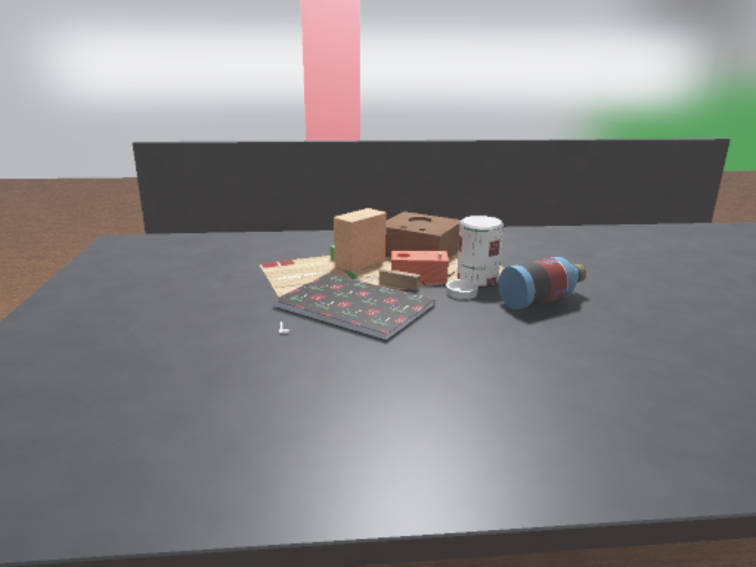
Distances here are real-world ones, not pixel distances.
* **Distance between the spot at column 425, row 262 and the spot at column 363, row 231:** 13 cm
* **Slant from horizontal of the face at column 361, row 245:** 90 degrees
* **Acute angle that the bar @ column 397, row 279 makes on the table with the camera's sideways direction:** 26 degrees
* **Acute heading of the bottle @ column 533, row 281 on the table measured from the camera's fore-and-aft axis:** 61 degrees
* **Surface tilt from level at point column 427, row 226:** 5 degrees
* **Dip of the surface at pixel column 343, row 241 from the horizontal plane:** 90 degrees
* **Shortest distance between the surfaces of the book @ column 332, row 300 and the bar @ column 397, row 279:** 3 cm
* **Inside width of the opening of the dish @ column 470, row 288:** 5 cm
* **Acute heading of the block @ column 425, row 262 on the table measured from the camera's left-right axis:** 1 degree
